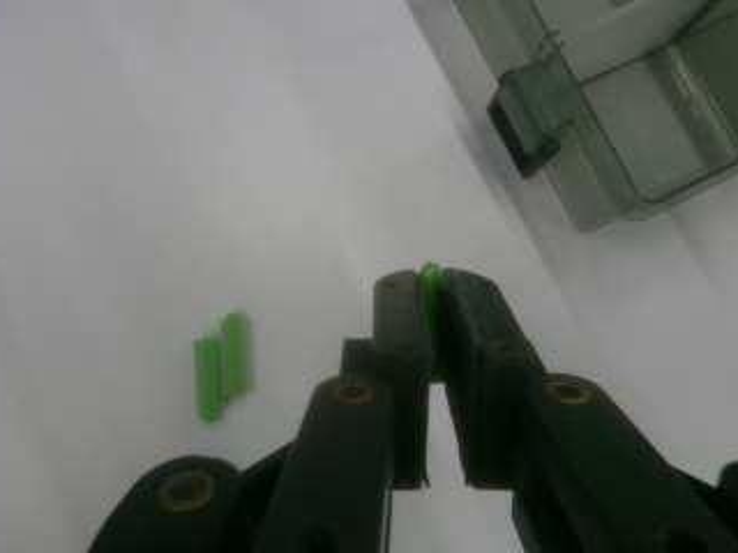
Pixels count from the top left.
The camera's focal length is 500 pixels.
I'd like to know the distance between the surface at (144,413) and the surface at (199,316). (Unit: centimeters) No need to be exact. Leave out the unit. 3
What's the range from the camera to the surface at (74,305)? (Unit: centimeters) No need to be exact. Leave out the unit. 16
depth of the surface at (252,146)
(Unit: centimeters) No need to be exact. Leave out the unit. 17
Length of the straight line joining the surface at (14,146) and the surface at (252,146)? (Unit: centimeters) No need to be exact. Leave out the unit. 8
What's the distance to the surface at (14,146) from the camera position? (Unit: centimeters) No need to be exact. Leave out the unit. 17
